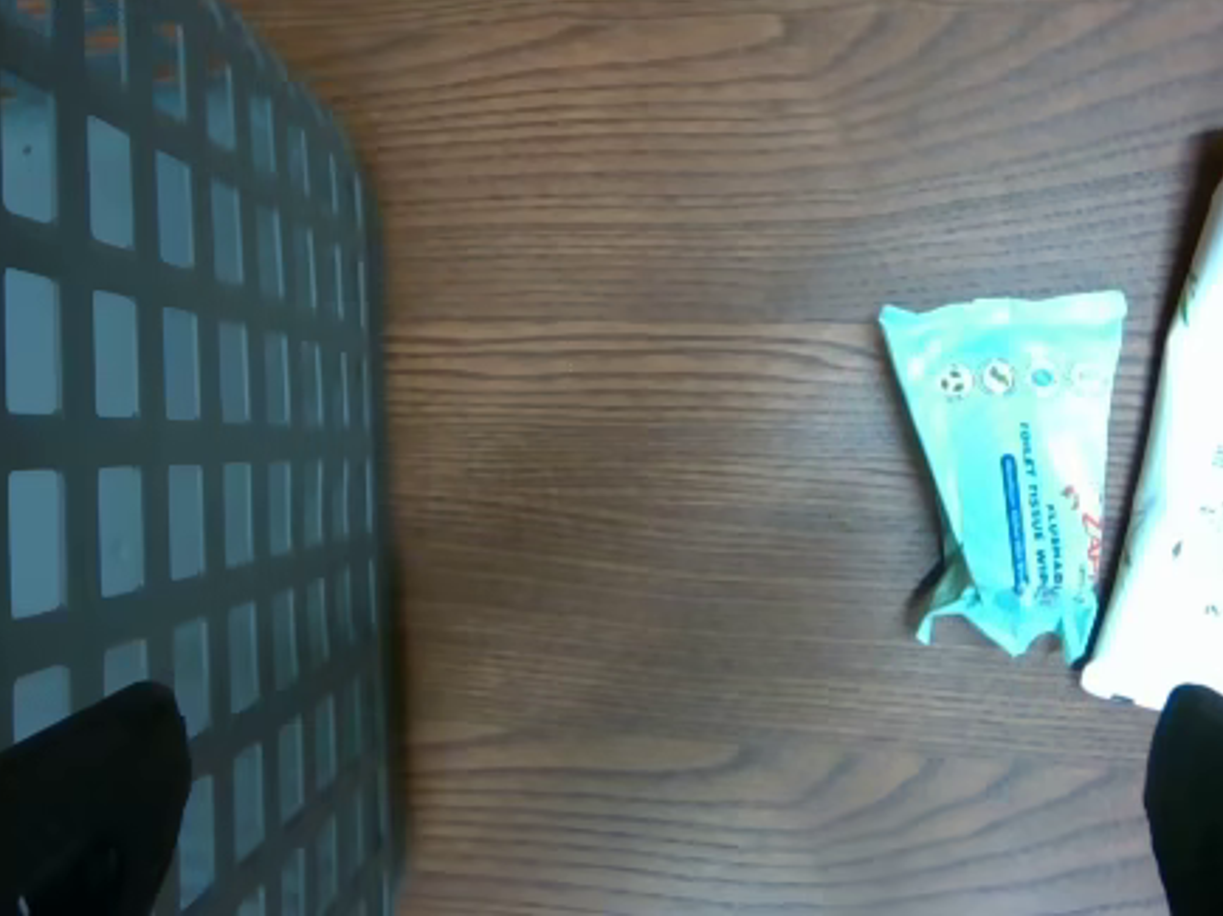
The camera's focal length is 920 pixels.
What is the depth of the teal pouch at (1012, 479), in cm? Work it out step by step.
Real size ≈ 12.2 cm
Edges: (1001, 298), (1024, 650)
Size in the image = √((1024 - 1001)² + (650 - 298)²) = 353 px
Distance from the camera = focal length · real size / size in the image = 920 · 12.2 / 353 = 31.8 cm
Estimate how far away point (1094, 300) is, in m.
0.324
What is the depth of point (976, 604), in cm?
31.2
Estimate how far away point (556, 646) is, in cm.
36.6
